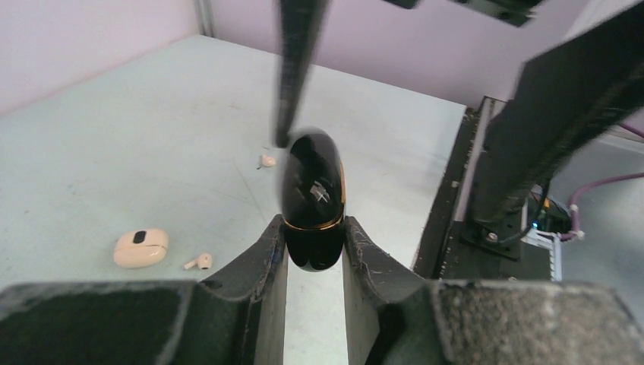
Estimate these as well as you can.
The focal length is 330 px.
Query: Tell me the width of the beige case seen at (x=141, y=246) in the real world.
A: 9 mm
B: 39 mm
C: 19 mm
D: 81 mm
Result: B: 39 mm
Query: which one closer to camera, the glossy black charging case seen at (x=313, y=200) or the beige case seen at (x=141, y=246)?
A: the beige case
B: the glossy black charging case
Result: B: the glossy black charging case
